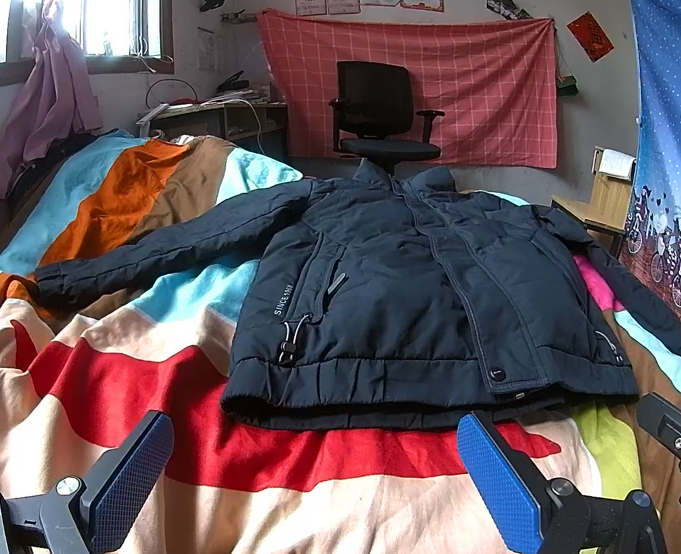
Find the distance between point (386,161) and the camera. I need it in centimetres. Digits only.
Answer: 171.1
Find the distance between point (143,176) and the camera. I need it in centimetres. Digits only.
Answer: 70.7
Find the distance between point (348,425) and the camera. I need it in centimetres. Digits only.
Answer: 23.1
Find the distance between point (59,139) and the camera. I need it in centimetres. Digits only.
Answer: 64.1
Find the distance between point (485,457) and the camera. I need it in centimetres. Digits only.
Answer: 8.5
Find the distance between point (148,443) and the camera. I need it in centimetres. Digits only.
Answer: 8.1
